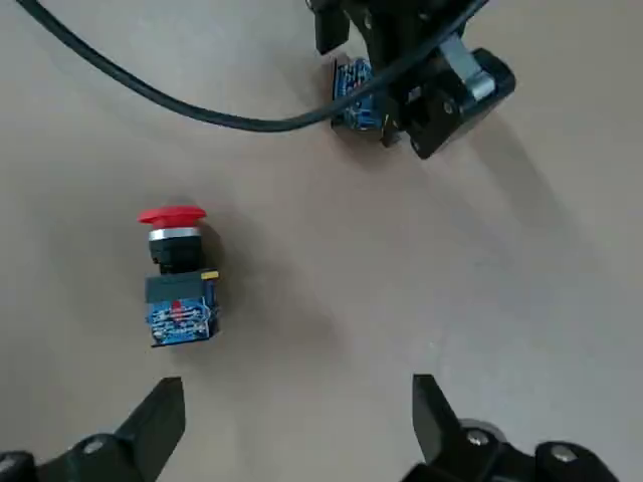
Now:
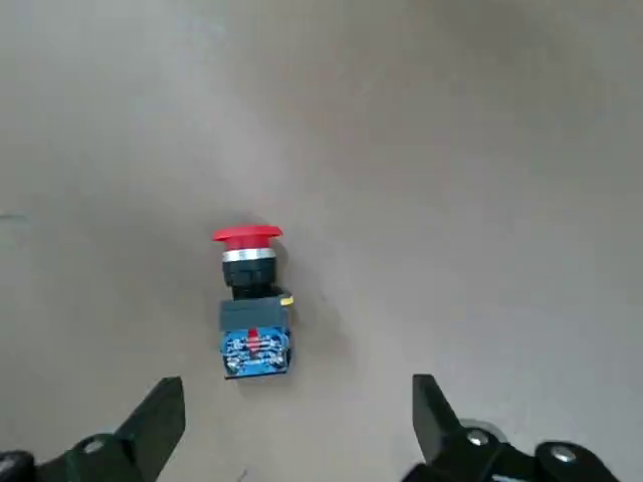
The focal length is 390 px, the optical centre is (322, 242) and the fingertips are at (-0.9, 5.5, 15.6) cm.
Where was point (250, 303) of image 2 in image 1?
[174, 277]
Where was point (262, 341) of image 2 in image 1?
[185, 312]
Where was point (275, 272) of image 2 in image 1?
[201, 249]
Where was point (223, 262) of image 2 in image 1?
[149, 241]
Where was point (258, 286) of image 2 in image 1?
[183, 262]
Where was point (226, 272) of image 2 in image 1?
[152, 250]
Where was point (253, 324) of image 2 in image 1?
[177, 297]
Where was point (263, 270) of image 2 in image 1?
[188, 248]
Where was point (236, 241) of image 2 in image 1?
[161, 222]
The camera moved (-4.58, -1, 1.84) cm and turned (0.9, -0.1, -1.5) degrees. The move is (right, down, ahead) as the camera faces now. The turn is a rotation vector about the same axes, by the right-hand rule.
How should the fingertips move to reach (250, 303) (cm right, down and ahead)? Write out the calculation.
In image 1: (174, 277)
Lens distortion: small
With the camera's turn undone = (174, 277) rotated by (-0.9, 0.1, 1.5) degrees = (174, 279)
Disparity in x = 174 - 250 = -76 px
Pixels from centre = 174 - 322 = -148 px
Depth = (focal length × move right - pixels from centre × move ahead) / disparity = (390 × (-4.58) - (-148) × 1.84) / (-76) = (-1786.2 - (-272.32)) / (-76) = -1513.88 / (-76) = 19.9 cm
Right of the camera = (x - centre x) × depth / focal length = (250 - 322) × 19.9 / 390 = -3.7 cm
Down from the camera = (y - centre y) × depth / focal length = (303 - 242) × 19.9 / 390 = 3.1 cm
From the fingertips = (right, down, depth) - fingertips = (-3.7, 3.1, 19.9) - (-0.9, 5.5, 15.6) = (-2.8, -2.4, 4.3) cm
Between the fingers? no
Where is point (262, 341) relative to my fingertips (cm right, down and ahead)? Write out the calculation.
In image 1: (185, 312)
Lens distortion: small
With the camera's turn undone = (185, 312) rotated by (-0.9, 0.1, 1.5) degrees = (184, 315)
Disparity in x = 184 - 262 = -78 px
Pixels from centre = 184 - 322 = -138 px
Depth = (focal length × move right - pixels from centre × move ahead) / disparity = (390 × (-4.58) - (-138) × 1.84) / (-78) = (-1786.2 - (-253.92)) / (-78) = -1532.28 / (-78) = 19.6 cm
Right of the camera = (x - centre x) × depth / focal length = (262 - 322) × 19.6 / 390 = -3.0 cm
Down from the camera = (y - centre y) × depth / focal length = (341 - 242) × 19.6 / 390 = 5.0 cm
From the fingertips = (right, down, depth) - fingertips = (-3.0, 5.0, 19.6) - (-0.9, 5.5, 15.6) = (-2.1, -0.5, 4.0) cm
Between the fingers? no
